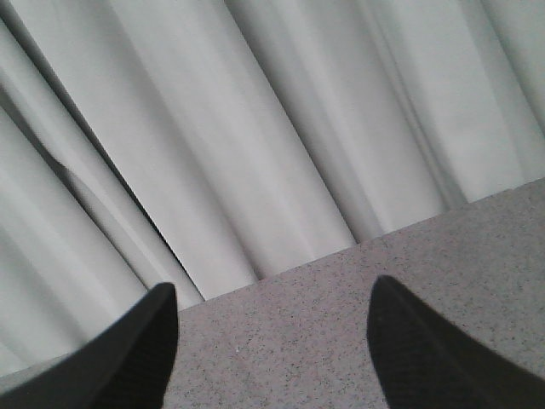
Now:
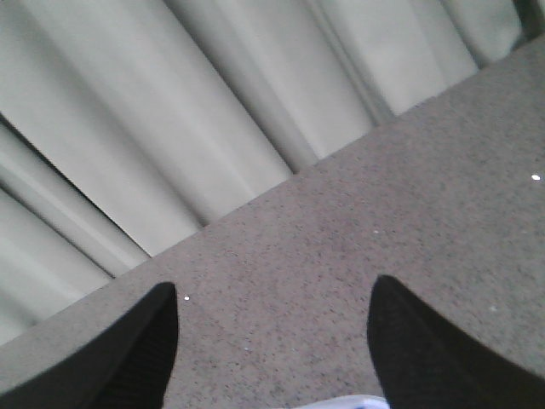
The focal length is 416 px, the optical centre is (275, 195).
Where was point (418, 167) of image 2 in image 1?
[492, 261]
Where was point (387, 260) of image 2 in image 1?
hidden
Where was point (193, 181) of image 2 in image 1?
[257, 234]
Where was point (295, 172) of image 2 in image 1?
[358, 242]
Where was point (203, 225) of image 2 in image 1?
[259, 278]
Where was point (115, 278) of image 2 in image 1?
hidden
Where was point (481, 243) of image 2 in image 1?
out of view
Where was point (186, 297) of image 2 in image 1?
[237, 350]
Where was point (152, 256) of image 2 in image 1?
[206, 300]
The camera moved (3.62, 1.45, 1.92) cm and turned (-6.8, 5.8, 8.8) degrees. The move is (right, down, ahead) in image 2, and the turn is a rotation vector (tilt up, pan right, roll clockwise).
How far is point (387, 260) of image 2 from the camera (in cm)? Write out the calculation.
Match in image 1: hidden, so can't triangulate
Estimated depth ≈ 40.9 cm
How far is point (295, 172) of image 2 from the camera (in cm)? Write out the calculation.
Match in image 1: (358, 242)
Lens distortion: small
Without the rotation = (358, 242) rotated by (6.8, -5.8, -8.8) degrees = (317, 182)
Parallax in x = 317 - 295 = 22 px
Pixels from centre = 317 - 275 = 42 px
Depth = (focal length · move right - pixels from centre · move ahead) / parallax = (416 · 3.62 - 42 · 1.92) / 22 = (1505.92 - 80.64) / 22 = 1425.28 / 22 = 64.8 cm
